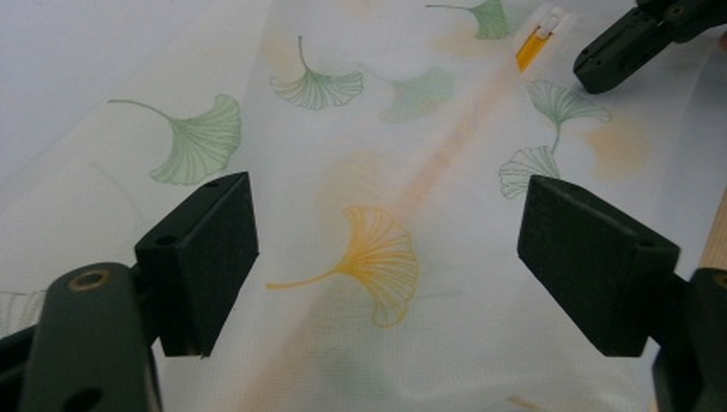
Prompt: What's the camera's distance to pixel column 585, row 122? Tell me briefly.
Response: 209 mm or so.

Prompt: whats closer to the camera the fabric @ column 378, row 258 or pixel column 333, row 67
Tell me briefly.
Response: The fabric @ column 378, row 258, by the look of it.

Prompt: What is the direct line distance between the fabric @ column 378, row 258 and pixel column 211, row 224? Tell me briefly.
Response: Straight line: 93 mm.

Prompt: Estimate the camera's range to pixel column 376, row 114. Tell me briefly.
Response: 209 mm or so.

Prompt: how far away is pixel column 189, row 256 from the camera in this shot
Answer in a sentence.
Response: I'd say 72 mm.

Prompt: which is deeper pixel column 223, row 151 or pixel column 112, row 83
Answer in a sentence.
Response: Pixel column 112, row 83 is farther.

